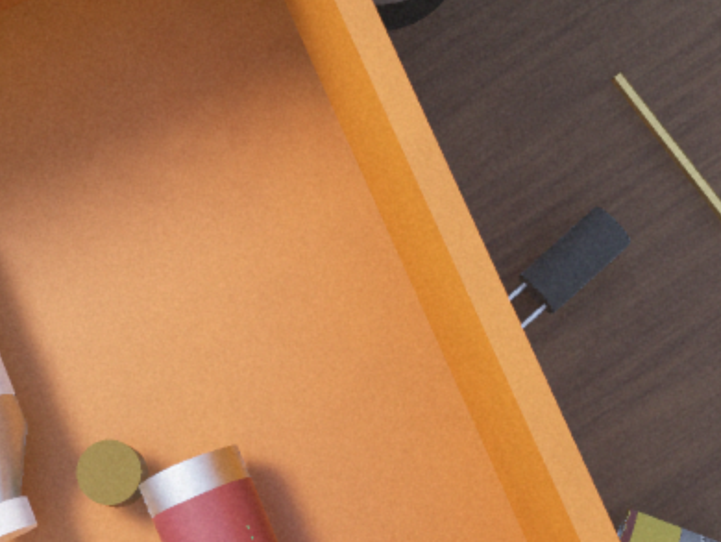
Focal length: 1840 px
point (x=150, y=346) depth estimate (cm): 83
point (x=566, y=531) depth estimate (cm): 62
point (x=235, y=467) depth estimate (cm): 78
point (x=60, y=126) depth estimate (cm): 85
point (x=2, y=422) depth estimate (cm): 78
